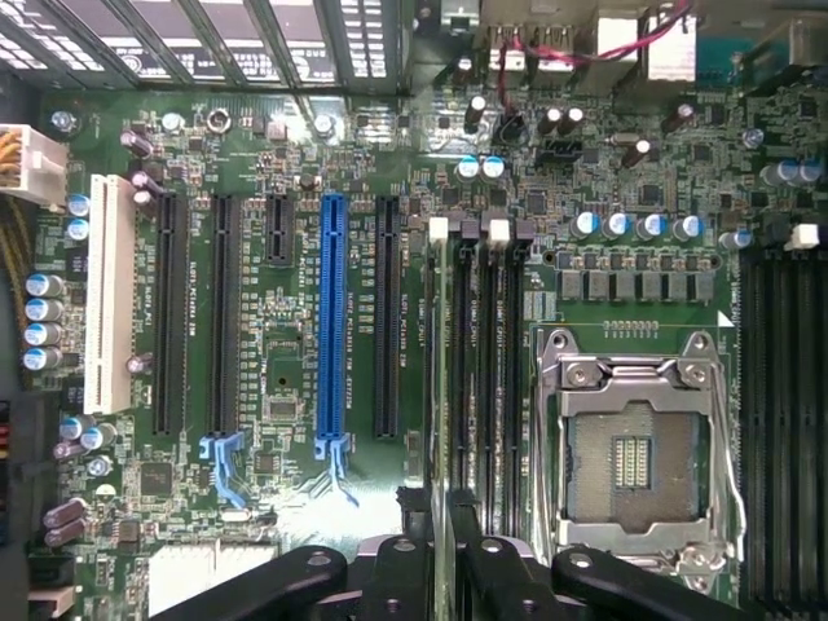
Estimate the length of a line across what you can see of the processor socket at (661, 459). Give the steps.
Actual span ≈ 7.8 cm
Edges: (532, 457), (731, 461)
Apparent span = √((731 - 532)² + (461 - 457)²) = 199 px
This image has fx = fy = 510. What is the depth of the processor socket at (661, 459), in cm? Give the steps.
Distance = focal length · actual span / apparent span = 510 · 7.8 / 199 = 20.0 cm
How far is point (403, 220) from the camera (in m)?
0.20
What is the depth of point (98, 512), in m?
0.19
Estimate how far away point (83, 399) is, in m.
0.19
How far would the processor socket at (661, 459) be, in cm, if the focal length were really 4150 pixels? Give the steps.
Distance = focal length · actual span / apparent span = 4150 · 7.8 / 199 = 162.7 cm
